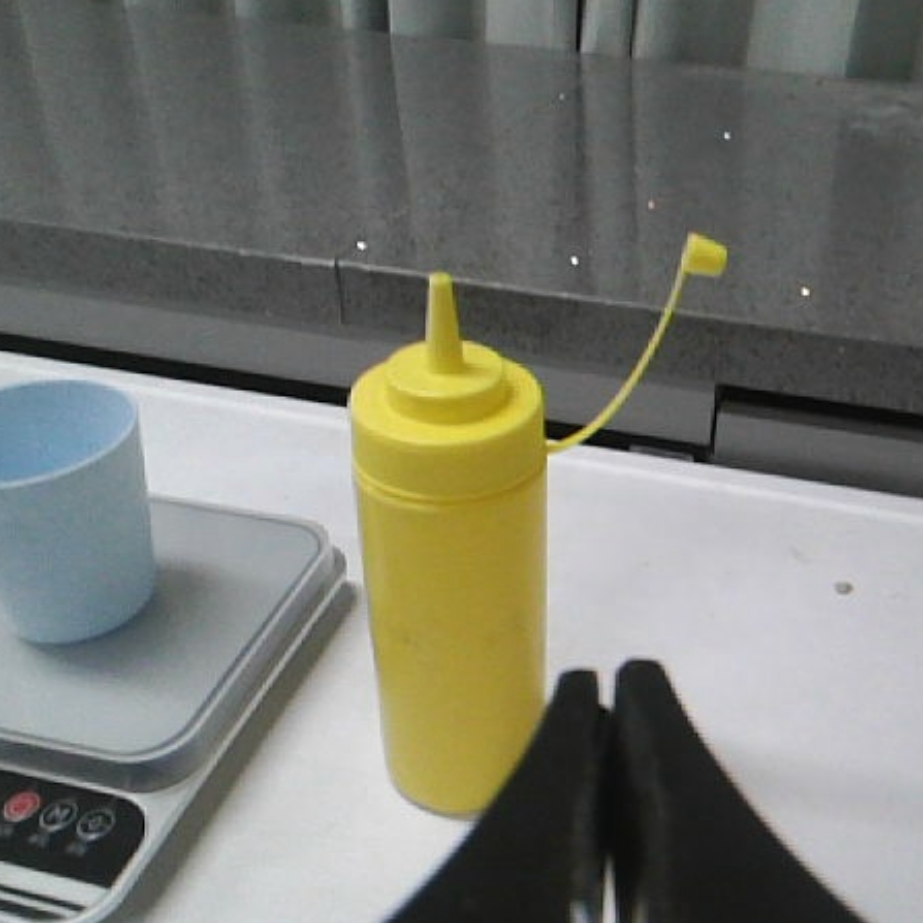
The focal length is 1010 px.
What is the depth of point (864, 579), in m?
0.510
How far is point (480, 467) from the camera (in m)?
0.308
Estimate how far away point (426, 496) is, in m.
0.311
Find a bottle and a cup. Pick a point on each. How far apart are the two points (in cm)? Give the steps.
Bottle: pixel (453, 575), depth: about 32.8 cm
Cup: pixel (48, 513), depth: about 35.5 cm
Offset in the image plane: about 14.5 cm
Depth offset = 35.5 - 32.8 = 2.7 cm
Distance = sqrt(offset in the image plane^2 + depth offset^2) = sqrt(14.5^2 + 2.7^2) = 14.7 cm
